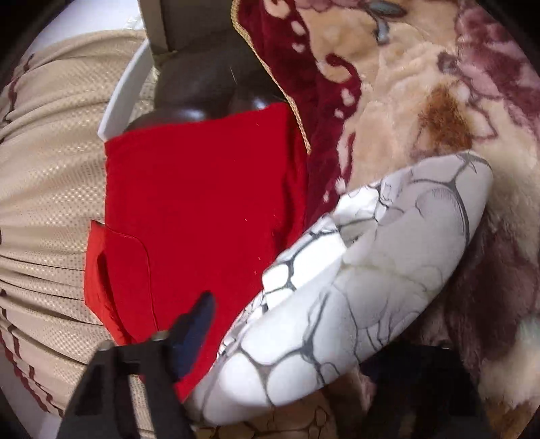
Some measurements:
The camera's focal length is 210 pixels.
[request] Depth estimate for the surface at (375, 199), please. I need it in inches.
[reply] 3.2 in.
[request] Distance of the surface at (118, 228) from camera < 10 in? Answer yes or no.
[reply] No.
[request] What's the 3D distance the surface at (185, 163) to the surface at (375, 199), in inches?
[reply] 14.8 in.
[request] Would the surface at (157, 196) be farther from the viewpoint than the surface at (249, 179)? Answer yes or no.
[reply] Yes.
